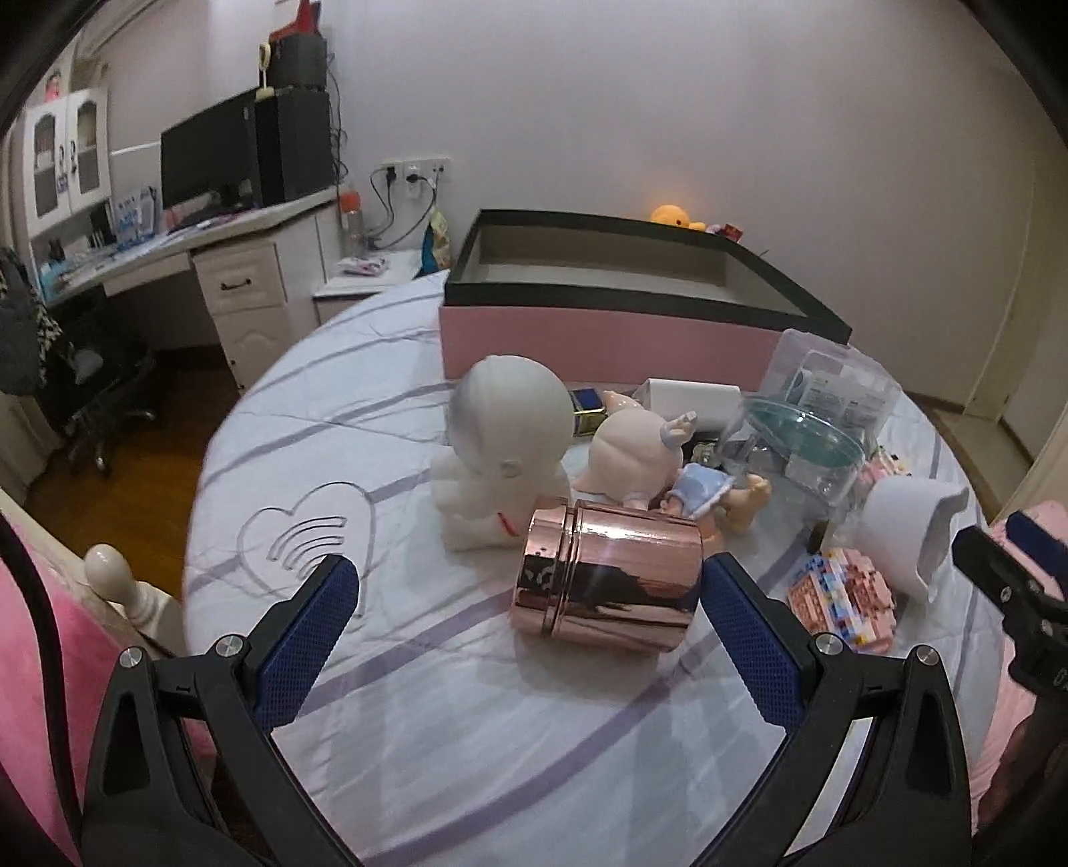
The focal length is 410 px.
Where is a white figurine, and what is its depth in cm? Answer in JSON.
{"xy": [509, 411], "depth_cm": 12.0}
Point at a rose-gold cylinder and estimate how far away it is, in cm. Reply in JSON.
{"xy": [609, 576], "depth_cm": 10.0}
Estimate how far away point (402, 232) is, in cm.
124.1
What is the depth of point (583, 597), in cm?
9.9
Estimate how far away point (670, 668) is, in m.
0.110
